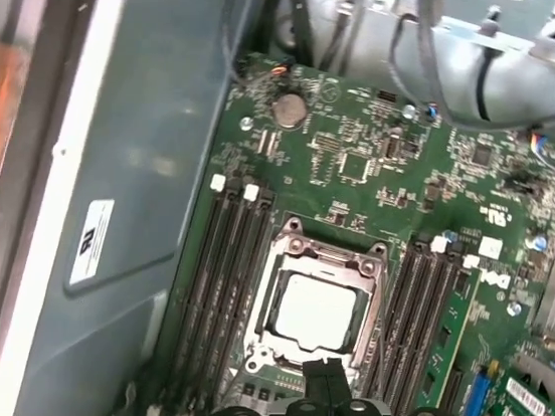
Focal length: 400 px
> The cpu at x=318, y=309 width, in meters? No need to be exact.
Maybe 0.04 m.
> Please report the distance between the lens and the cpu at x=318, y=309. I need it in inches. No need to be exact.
The depth is 10 in.
